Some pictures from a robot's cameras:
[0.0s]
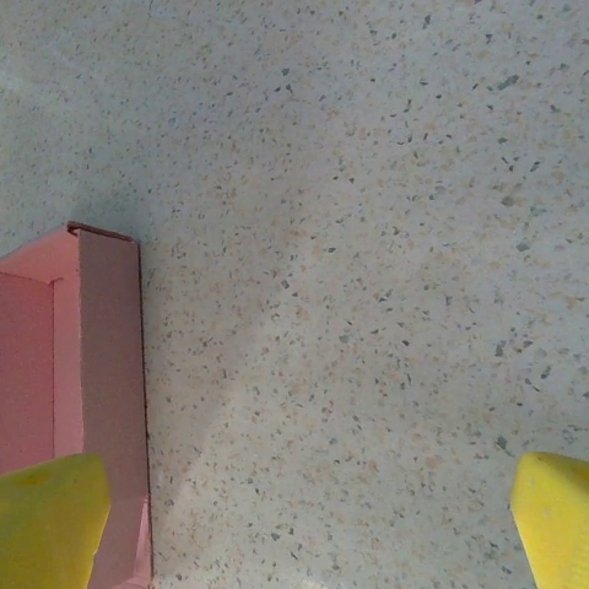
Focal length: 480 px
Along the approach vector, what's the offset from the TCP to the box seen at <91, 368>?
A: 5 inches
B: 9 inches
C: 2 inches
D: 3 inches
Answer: A
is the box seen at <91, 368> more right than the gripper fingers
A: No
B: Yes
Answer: A
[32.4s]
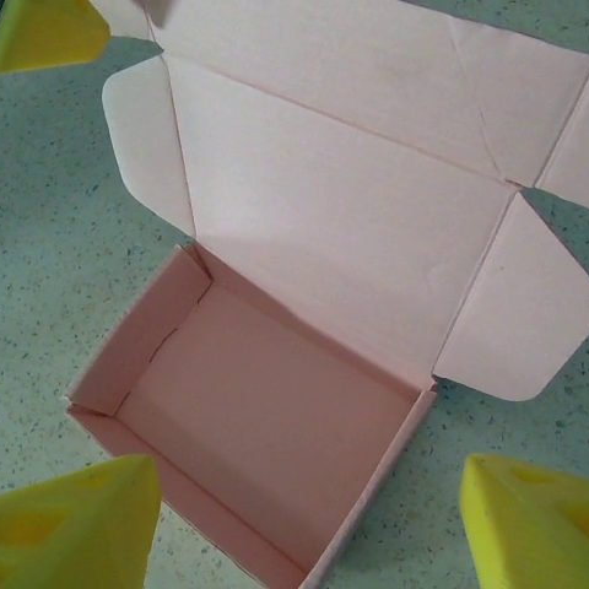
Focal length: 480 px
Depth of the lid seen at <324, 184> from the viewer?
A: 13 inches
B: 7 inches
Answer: B
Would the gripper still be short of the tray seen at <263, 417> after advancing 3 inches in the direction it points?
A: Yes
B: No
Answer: A
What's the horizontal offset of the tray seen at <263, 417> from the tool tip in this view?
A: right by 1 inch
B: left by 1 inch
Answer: B
